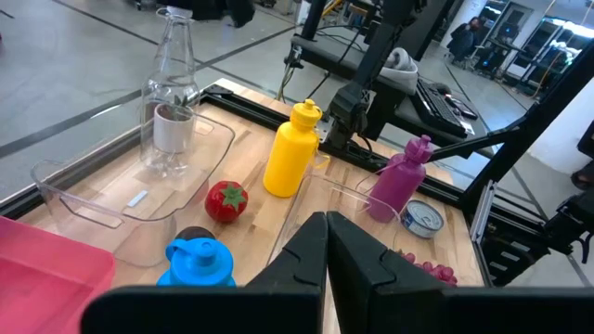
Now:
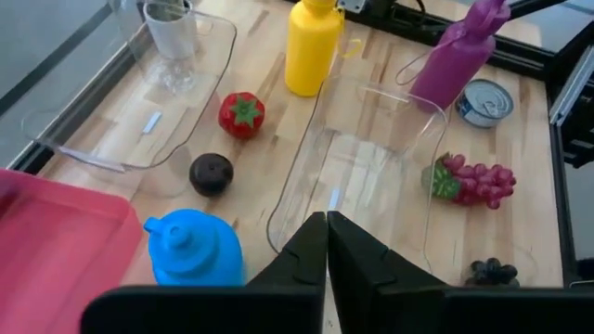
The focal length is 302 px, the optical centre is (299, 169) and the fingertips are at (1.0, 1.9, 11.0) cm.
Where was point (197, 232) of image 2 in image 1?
[219, 253]
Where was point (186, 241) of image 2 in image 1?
[211, 257]
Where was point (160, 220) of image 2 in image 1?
[186, 239]
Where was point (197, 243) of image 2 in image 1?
[218, 263]
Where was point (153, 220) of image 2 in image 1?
[179, 240]
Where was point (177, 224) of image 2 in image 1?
[207, 241]
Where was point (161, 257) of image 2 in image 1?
[185, 271]
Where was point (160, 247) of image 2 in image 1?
[184, 262]
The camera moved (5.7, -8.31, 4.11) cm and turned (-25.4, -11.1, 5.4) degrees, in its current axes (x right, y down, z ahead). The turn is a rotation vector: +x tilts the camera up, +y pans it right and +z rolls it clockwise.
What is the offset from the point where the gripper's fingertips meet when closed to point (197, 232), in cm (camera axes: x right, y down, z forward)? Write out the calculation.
Match in image 1: (219, 253)
Lens distortion: small
Corrected for the turn = (219, 253) rotated by (25.4, 11.1, -5.4) degrees = (283, 120)
Disparity in y = 120 - 232 = -112 px
Pixels from centre = 120 - 169 = -49 px
Depth = (focal length · move down - pixels from centre · move ahead) / disparity = (302 · (-8.31) - (-49) · 4.11) / (-112) = (-2509.62 - (-201.39)) / (-112) = -2308.23 / (-112) = 20.6 cm
Right of the camera = (x - centre x) · depth / focal length = (197 - 299) · 20.6 / 302 = -7.0 cm
Down from the camera = (y - centre y) · depth / focal length = (232 - 169) · 20.6 / 302 = 4.3 cm
From the fingertips = (right, down, depth) - fingertips = (-7.0, 4.3, 20.6) - (1.0, 1.9, 11.0) = (-8.0, 2.4, 9.6) cm
Would the fingertips close on that exact spot? no
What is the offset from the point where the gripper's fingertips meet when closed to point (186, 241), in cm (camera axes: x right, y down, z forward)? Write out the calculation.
Match in image 1: (211, 257)
Lens distortion: small
Corrected for the turn = (211, 257) rotated by (25.4, 11.1, -5.4) degrees = (276, 124)
Disparity in y = 124 - 241 = -117 px
Pixels from centre = 124 - 169 = -45 px
Depth = (focal length · move down - pixels from centre · move ahead) / disparity = (302 · (-8.31) - (-45) · 4.11) / (-117) = (-2509.62 - (-184.95)) / (-117) = -2324.67 / (-117) = 19.9 cm
Right of the camera = (x - centre x) · depth / focal length = (186 - 299) · 19.9 / 302 = -7.4 cm
Down from the camera = (y - centre y) · depth / focal length = (241 - 169) · 19.9 / 302 = 4.7 cm
From the fingertips = (right, down, depth) - fingertips = (-7.4, 4.7, 19.9) - (1.0, 1.9, 11.0) = (-8.4, 2.8, 8.9) cm
Would the fingertips close on that exact spot? no
